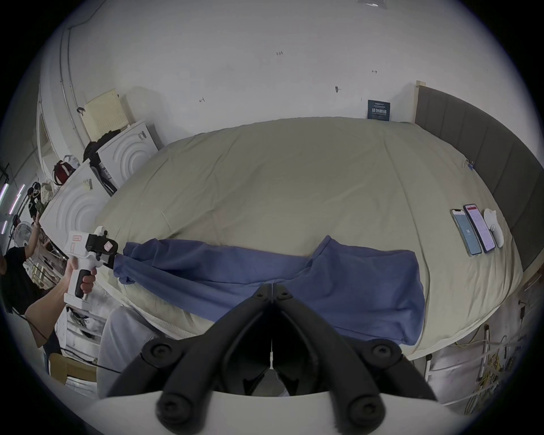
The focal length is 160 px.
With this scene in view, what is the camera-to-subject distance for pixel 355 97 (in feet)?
2.568

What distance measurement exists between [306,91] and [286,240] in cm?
104.4

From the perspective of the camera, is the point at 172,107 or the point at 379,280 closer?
the point at 379,280

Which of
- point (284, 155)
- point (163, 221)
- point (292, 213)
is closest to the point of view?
point (292, 213)

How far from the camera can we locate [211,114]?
104.5 centimetres

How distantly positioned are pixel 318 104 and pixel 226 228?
1.045 meters

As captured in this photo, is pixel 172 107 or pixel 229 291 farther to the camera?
pixel 172 107

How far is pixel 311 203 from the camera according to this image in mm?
356

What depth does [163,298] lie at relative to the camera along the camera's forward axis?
0.241 metres

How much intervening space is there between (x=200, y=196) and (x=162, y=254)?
0.216m

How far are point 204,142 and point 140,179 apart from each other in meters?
0.446

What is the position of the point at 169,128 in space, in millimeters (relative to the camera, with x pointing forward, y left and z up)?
(1156, 957, 836)

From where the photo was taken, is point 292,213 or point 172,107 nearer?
point 292,213

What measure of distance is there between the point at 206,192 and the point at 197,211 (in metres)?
0.081

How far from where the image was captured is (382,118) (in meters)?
0.826

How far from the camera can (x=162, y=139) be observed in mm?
1242

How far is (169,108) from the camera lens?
0.999 meters

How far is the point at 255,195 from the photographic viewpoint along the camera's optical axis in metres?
0.406

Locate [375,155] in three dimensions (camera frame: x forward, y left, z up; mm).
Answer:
(449, -352, 211)

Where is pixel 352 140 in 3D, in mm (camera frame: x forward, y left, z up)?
(542, -319, 306)

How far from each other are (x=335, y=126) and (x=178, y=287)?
0.871 meters

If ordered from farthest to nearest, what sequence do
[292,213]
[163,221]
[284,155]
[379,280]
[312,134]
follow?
1. [312,134]
2. [284,155]
3. [163,221]
4. [292,213]
5. [379,280]

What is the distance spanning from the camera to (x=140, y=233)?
403 millimetres
